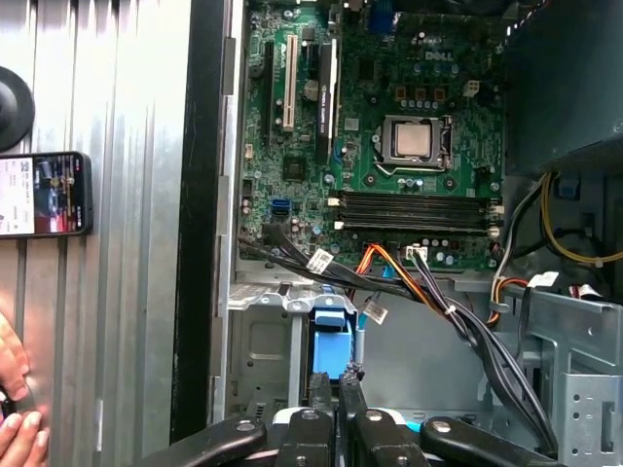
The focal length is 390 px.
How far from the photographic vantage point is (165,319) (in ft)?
1.216

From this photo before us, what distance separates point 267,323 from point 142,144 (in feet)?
0.695

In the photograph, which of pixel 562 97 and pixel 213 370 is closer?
pixel 213 370

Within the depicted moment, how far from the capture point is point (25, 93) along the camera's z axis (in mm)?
369

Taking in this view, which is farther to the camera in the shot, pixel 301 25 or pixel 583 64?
pixel 301 25

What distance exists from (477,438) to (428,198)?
272mm

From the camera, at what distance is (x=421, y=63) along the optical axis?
0.360m

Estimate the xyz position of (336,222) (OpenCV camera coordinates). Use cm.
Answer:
(2.2, -1.3, 33.5)

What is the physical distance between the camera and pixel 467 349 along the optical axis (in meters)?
0.377

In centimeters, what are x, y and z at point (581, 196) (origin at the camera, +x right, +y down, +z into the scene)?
(26.4, -4.1, 37.2)

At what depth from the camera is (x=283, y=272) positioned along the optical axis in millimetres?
366

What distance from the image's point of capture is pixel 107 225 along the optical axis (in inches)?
14.62

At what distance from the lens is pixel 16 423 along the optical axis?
350 mm

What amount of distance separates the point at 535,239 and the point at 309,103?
25.3 centimetres

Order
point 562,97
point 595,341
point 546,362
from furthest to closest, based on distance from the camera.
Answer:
point 546,362, point 562,97, point 595,341

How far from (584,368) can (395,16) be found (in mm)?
323

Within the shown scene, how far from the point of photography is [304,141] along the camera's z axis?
35.8 cm
